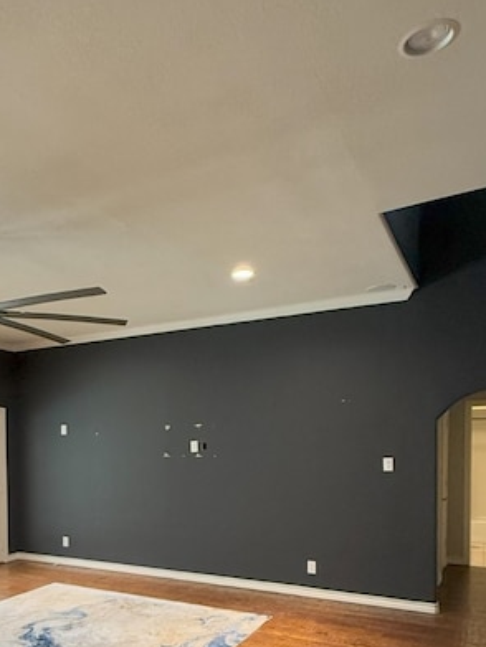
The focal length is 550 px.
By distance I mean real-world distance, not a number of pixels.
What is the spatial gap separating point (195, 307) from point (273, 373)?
1.08 meters

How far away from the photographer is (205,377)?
625 cm

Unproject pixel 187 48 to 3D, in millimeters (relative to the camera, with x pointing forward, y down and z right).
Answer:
(2148, -883, -224)

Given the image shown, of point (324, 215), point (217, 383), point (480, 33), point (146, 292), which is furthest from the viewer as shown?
point (217, 383)

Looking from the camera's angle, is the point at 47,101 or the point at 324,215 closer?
the point at 47,101

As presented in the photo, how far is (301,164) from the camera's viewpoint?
3057 millimetres

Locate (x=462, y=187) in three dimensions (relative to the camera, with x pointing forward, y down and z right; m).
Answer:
(3.46, -0.63, 1.09)

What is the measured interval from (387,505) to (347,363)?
143 centimetres

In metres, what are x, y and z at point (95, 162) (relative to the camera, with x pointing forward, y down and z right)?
(2.79, -0.73, -0.73)

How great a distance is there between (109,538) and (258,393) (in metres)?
2.60

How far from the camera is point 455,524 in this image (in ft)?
24.5

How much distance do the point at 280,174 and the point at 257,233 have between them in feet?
2.71

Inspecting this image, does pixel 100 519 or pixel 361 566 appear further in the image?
pixel 100 519

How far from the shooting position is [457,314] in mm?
5532

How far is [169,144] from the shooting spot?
2.72 metres

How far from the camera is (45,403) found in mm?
6998

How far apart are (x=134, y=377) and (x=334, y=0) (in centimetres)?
502

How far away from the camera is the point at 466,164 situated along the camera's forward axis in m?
3.22

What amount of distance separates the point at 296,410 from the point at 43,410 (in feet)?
11.2

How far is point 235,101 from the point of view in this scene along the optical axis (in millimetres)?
2471

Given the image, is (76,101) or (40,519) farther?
(40,519)

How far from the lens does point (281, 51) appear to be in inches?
88.1

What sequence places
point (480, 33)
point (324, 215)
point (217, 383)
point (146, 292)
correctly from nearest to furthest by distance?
point (480, 33) < point (324, 215) < point (146, 292) < point (217, 383)
